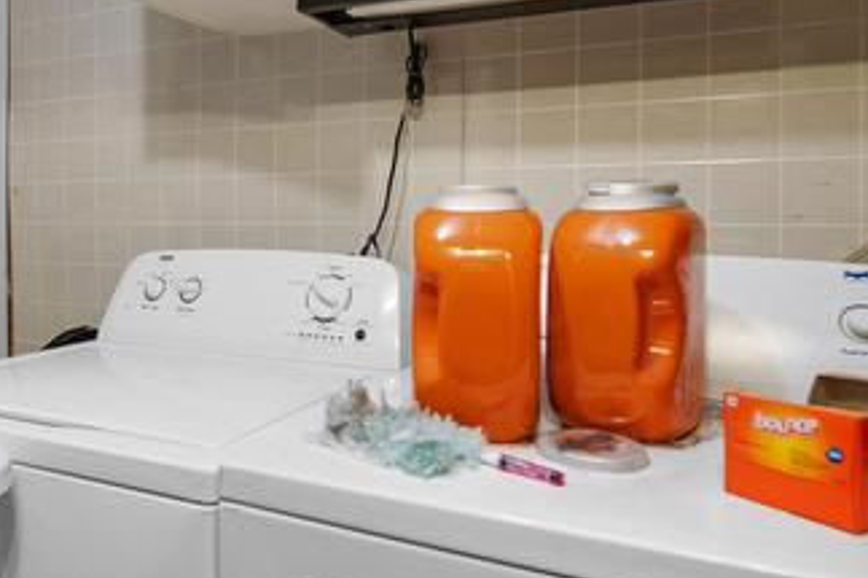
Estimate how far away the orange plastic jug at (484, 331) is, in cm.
74.3
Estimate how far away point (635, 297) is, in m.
0.73
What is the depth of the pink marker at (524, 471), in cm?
65.7
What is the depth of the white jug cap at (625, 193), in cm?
75.3
